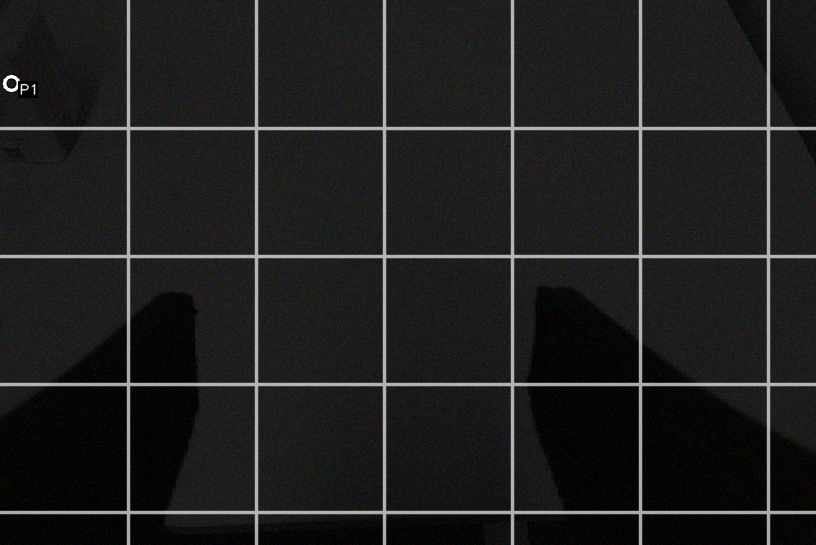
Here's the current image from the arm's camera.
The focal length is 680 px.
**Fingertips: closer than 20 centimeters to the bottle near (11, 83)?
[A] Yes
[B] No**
B

